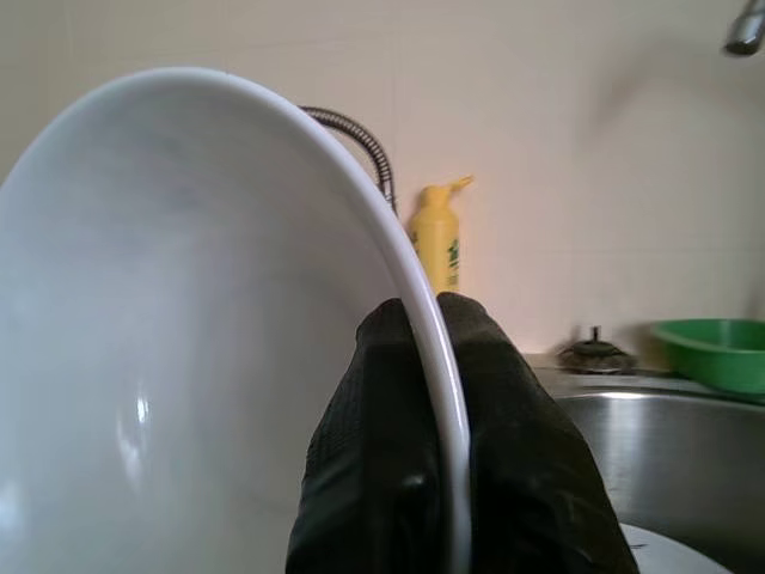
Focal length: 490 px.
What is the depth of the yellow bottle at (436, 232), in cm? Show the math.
Actual size ≈ 5.1 cm
Opposite edges: (410, 229), (458, 235)
Apparent size = √((458 - 410)² + (235 - 229)²) = 48 px
Distance from the camera = focal length · actual size / apparent size = 490 · 5.1 / 48 = 52.1 cm
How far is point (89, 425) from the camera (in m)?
0.135
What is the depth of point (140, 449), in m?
0.137
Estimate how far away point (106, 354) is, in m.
0.135
